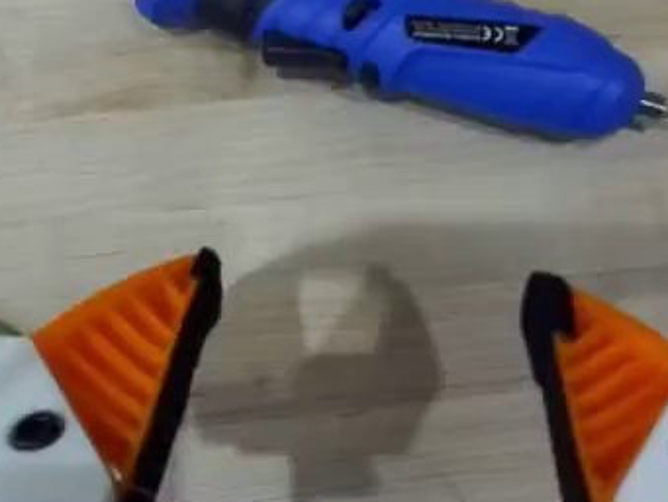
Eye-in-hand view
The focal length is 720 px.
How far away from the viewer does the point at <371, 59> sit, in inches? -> Roughly 11 inches from the viewpoint.
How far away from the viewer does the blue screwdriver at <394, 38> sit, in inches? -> Roughly 11 inches from the viewpoint.
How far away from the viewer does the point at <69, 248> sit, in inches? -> Roughly 12 inches from the viewpoint.
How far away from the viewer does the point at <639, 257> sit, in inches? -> Roughly 12 inches from the viewpoint.
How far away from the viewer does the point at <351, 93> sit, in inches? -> Roughly 12 inches from the viewpoint.
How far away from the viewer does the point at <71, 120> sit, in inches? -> Roughly 12 inches from the viewpoint.
